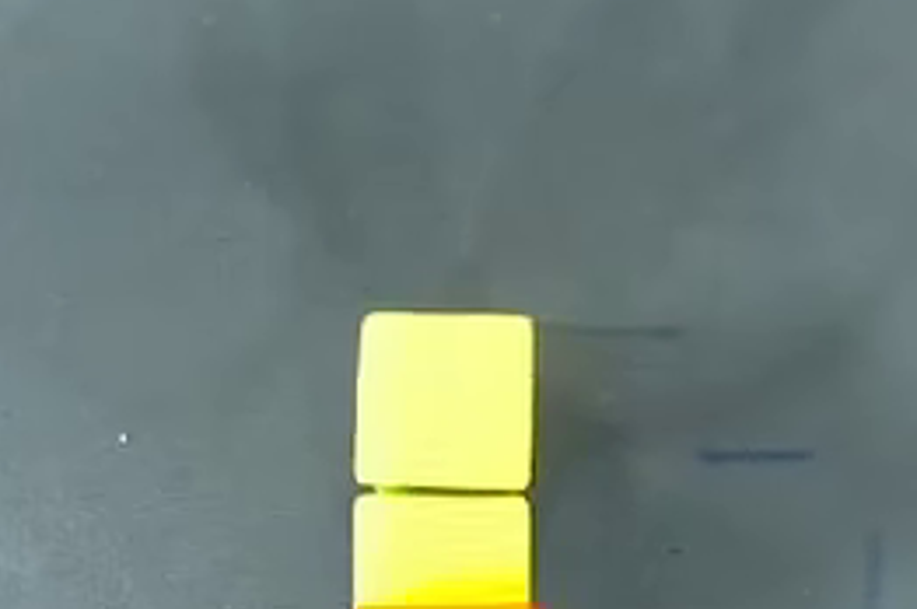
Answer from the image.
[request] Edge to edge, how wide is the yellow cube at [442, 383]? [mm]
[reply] ~30 millimeters.
